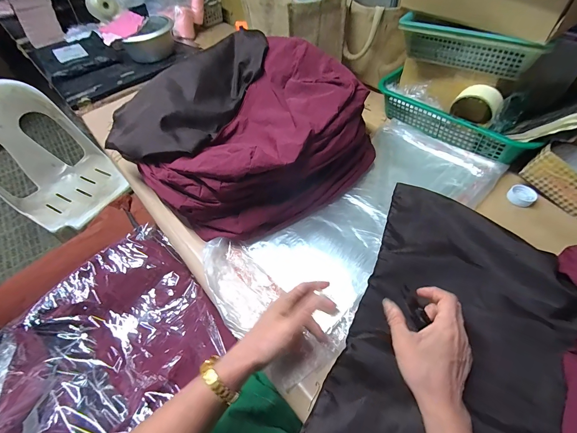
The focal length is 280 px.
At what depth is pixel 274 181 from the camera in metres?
0.450

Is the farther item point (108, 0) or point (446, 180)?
point (108, 0)

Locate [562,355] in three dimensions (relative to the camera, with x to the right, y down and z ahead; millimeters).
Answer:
(346, 175, 350)

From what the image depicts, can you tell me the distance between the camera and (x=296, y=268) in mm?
457

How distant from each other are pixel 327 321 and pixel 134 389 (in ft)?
1.060

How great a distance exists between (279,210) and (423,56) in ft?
1.446

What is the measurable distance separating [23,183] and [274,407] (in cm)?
270.8

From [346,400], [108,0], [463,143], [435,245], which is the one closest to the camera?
[346,400]

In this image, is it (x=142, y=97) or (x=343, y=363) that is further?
(x=142, y=97)

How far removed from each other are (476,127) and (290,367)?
55.3 centimetres

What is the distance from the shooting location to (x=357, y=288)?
0.430m

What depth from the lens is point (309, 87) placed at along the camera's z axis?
50.8cm

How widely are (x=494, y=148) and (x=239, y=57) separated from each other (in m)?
0.556

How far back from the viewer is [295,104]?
49.4 centimetres

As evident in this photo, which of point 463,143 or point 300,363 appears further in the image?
point 463,143

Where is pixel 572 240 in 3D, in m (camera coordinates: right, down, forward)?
(0.460, 0.038, 0.449)

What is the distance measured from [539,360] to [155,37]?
1.399 meters

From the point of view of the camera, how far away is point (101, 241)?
68.2cm

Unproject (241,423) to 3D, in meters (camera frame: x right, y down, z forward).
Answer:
(-0.065, 0.288, 0.385)

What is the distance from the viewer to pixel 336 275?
445 millimetres

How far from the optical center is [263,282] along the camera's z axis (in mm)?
440

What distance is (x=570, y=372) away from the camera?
33.3 centimetres

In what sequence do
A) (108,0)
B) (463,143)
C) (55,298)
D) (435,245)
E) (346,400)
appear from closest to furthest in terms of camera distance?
1. (346,400)
2. (435,245)
3. (55,298)
4. (463,143)
5. (108,0)
